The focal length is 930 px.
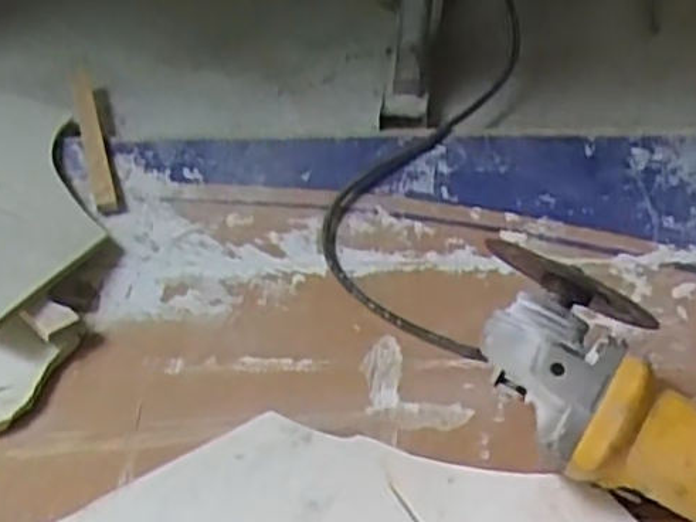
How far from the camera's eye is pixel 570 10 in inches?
35.54

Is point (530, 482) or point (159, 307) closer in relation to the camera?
point (530, 482)

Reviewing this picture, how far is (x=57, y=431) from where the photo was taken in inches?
21.60

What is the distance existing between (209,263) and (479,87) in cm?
32.9

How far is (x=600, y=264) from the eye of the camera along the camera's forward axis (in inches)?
25.77

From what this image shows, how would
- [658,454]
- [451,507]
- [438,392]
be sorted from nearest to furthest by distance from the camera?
[658,454] → [451,507] → [438,392]

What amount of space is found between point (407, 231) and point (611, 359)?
9.19 inches

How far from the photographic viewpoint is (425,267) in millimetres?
653

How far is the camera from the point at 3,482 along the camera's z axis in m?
0.525

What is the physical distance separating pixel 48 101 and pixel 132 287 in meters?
0.238

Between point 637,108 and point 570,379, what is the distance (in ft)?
1.563

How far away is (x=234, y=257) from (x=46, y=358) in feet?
0.494

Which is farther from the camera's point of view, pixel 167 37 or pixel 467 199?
pixel 167 37

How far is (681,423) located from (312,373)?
0.730 feet

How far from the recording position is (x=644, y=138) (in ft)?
2.396

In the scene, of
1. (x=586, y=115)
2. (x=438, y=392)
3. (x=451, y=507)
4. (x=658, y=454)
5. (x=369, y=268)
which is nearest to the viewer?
(x=658, y=454)

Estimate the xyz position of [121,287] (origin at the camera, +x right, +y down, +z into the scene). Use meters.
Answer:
(-0.157, 0.018, 0.636)

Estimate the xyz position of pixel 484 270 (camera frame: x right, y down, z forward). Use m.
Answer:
(0.094, 0.006, 0.645)

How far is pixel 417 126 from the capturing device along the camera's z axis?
0.745 meters

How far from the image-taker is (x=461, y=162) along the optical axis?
2.368ft

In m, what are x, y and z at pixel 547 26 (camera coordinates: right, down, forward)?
(0.187, -0.220, 0.877)

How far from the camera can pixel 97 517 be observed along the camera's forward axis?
499mm
